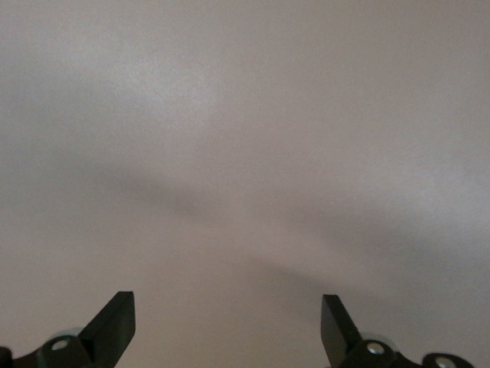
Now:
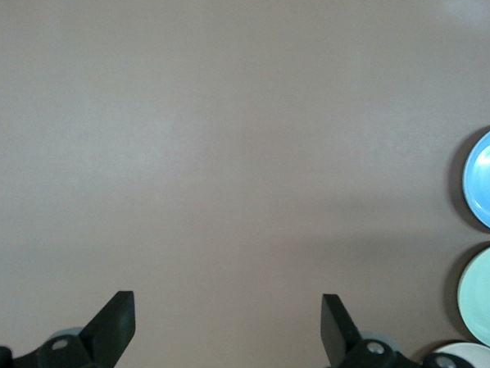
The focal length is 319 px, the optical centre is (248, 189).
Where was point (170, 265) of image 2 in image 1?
[22, 276]
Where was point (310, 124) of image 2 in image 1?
[332, 151]
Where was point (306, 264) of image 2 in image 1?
[229, 365]
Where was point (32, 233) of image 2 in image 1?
out of view
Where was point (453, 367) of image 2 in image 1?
on the gripper
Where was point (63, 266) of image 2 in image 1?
out of view
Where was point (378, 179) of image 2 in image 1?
[404, 290]
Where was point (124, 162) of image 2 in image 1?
[6, 85]
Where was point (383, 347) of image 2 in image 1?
on the gripper
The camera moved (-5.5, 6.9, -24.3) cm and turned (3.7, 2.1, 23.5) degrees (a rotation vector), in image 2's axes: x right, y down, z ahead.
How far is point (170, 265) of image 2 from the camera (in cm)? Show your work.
Same point in image 1: (22, 276)
Lens distortion: small
Corrected for the turn = (22, 276) rotated by (-3.7, -2.1, -23.5) degrees = (59, 391)
Parallax in y = 391 - 265 = 126 px
Pixels from centre = 391 - 189 = 202 px
Depth = (focal length · move down - pixels from centre · move ahead) / parallax = (319 · 6.9 - 202 · (-24.3)) / 126 = (2201.1 - (-4908.6)) / 126 = 7109.7 / 126 = 56.4 cm
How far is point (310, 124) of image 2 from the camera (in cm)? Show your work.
Same point in image 1: (332, 151)
Lens distortion: small
Corrected for the turn = (332, 151) rotated by (-3.7, -2.1, -23.5) degrees = (302, 144)
Parallax in y = 144 - 124 = 20 px
Pixels from centre = 144 - 189 = -45 px
Depth = (focal length · move down - pixels from centre · move ahead) / parallax = (319 · 6.9 - (-45) · (-24.3)) / 20 = (2201.1 - 1093.5) / 20 = 1107.6 / 20 = 55.4 cm
